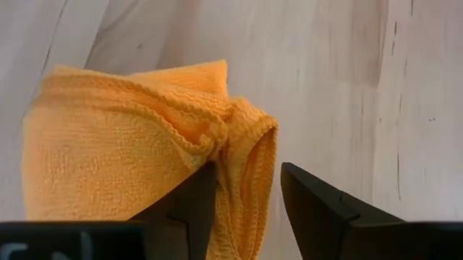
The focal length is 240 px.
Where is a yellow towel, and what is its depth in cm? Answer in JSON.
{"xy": [124, 133], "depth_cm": 13.1}
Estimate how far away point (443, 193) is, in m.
0.134
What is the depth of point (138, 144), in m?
0.130
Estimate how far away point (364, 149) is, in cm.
13.9
